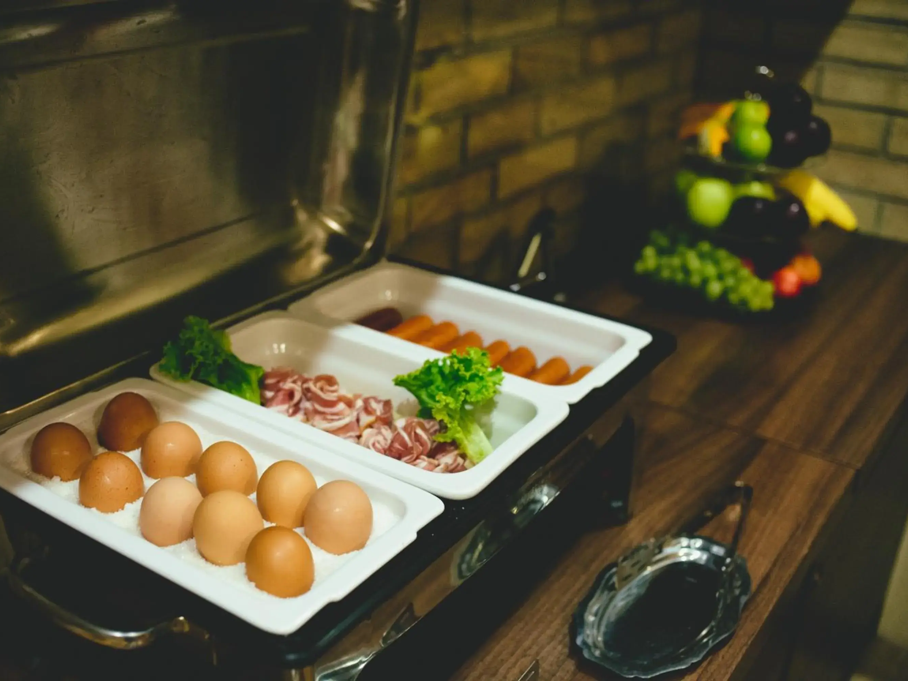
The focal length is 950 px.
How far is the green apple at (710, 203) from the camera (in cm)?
161.0
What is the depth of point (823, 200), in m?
1.726
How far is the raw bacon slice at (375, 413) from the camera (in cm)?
95.6
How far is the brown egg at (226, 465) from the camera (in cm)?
79.3
